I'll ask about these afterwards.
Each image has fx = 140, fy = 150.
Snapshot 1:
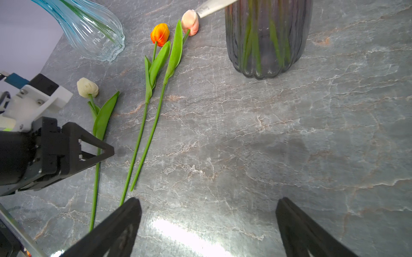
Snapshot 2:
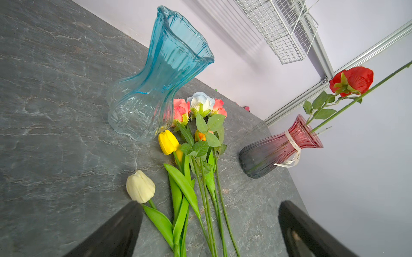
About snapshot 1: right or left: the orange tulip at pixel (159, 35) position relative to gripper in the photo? Left
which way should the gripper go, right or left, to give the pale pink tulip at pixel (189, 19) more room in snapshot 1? Right
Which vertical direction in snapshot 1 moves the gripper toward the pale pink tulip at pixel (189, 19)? Up
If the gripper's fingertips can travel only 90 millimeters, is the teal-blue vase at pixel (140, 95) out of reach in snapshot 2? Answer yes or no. Yes
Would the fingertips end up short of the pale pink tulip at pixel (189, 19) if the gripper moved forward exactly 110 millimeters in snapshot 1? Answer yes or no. Yes
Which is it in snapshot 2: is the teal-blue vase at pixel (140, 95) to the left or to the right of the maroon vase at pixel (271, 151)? Left
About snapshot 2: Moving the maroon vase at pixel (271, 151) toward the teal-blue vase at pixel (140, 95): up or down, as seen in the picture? Up
